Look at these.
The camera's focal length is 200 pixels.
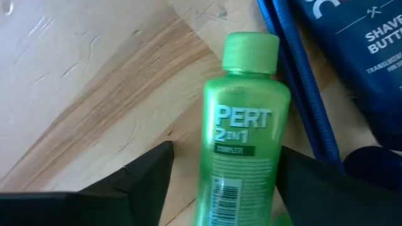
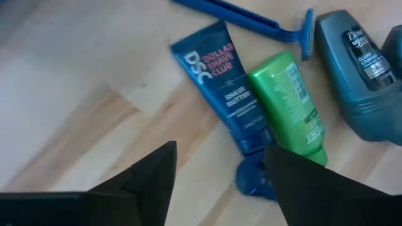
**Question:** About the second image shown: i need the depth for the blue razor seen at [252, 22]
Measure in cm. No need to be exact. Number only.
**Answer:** 16

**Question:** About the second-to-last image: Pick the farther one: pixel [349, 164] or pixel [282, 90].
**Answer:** pixel [349, 164]

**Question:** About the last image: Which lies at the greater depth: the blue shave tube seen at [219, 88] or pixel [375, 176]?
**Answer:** pixel [375, 176]

